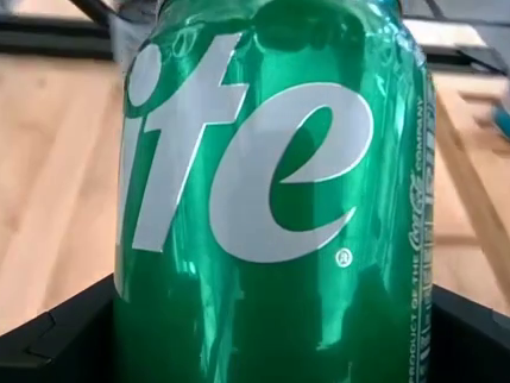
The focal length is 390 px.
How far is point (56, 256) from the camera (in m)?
0.344
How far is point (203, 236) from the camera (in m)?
0.061
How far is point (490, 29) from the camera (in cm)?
242.6
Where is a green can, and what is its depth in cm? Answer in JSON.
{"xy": [276, 232], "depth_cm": 5.9}
